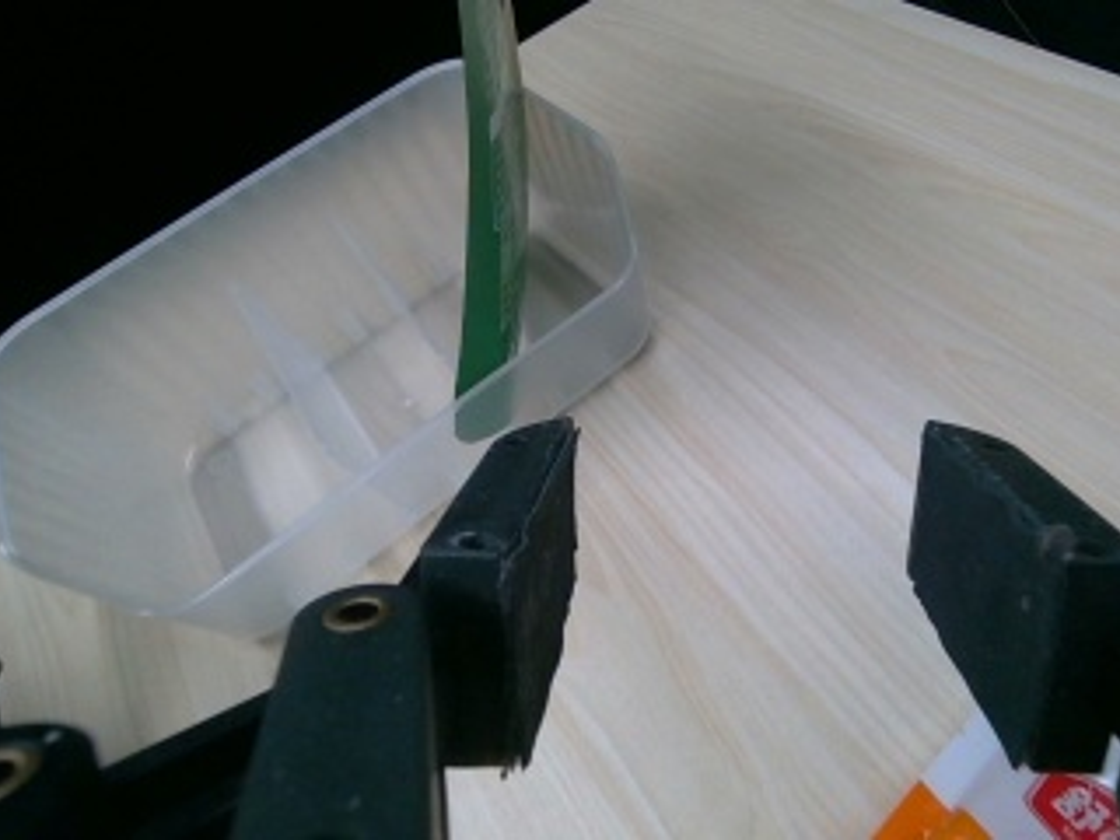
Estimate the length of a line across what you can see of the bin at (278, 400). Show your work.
Real size ≈ 23.6 cm
Edge pixels: (10, 561), (622, 179)
Apparent size = sqrt((622 - 10)^2 + (561 - 179)^2) = 721 px
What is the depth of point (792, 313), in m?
0.331
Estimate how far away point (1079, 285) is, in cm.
30.3
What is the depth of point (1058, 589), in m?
0.070
